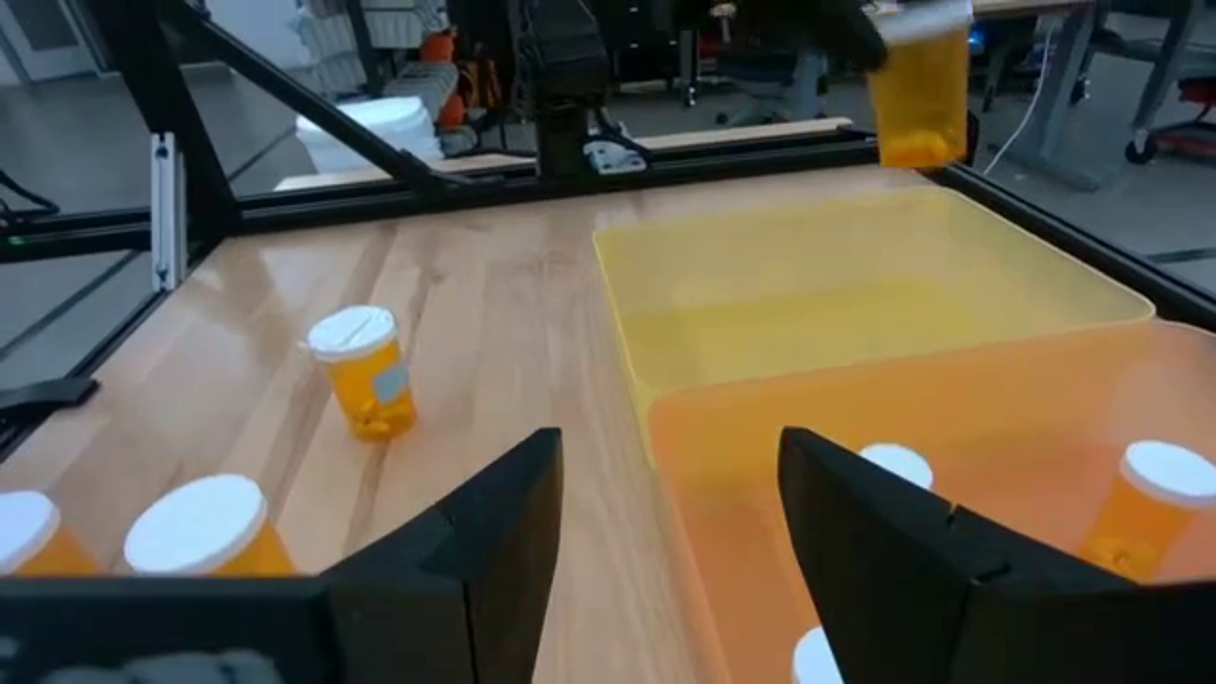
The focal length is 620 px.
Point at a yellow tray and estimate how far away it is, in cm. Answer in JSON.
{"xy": [876, 276], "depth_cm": 45.1}
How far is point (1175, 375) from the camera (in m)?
0.29
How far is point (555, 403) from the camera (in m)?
0.37
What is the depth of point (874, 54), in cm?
27.3
